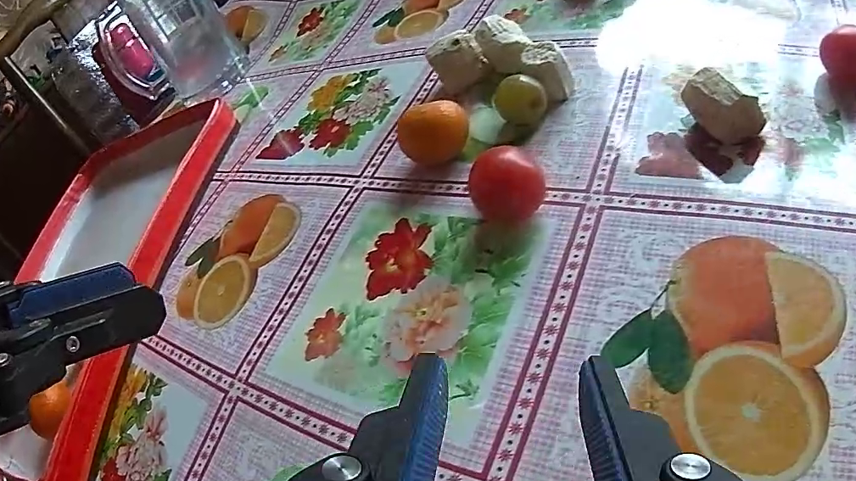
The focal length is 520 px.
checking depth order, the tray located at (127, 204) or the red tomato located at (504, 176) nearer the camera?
red tomato
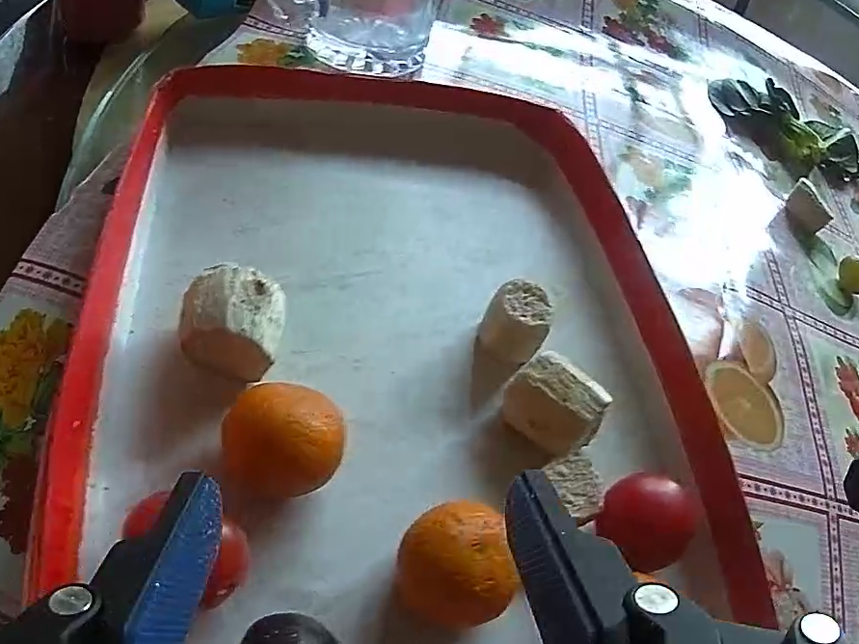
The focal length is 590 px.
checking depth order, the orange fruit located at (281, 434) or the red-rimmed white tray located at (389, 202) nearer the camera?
orange fruit
